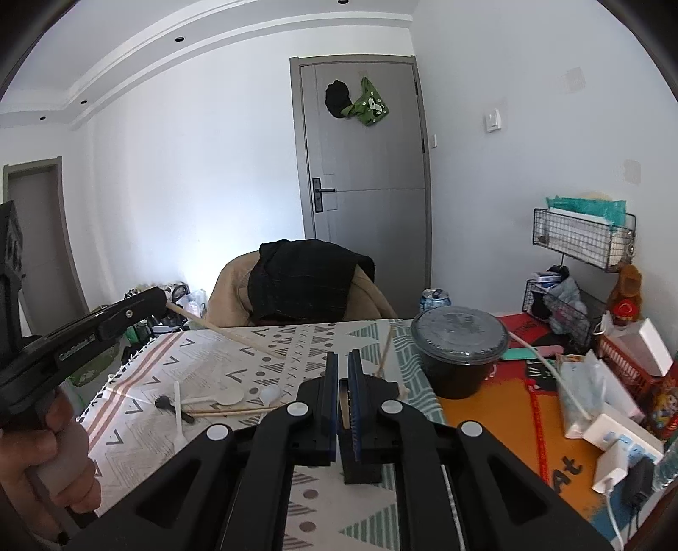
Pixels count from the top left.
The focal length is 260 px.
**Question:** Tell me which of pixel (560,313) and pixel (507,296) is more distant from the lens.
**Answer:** pixel (507,296)

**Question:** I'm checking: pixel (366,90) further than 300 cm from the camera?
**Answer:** no

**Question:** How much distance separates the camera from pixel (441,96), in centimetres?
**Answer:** 109.7

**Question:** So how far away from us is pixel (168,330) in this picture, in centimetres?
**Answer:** 176.7

